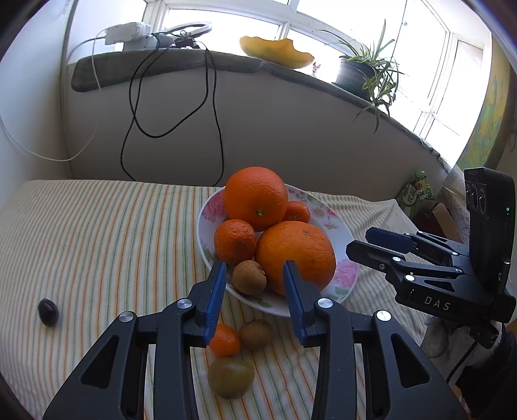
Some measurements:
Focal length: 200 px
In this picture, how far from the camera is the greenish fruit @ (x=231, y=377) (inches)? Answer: Around 3.7 inches.
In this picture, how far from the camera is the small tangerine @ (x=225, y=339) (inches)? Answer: Around 4.7 inches.
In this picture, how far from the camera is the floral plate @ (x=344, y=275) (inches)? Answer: Around 7.2 inches.
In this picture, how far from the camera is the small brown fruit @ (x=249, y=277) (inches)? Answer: Around 5.2 inches.
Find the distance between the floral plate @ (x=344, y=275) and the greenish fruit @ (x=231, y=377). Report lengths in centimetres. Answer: Around 14.5 centimetres.
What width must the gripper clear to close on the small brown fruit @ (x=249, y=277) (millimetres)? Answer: Around 25 millimetres.
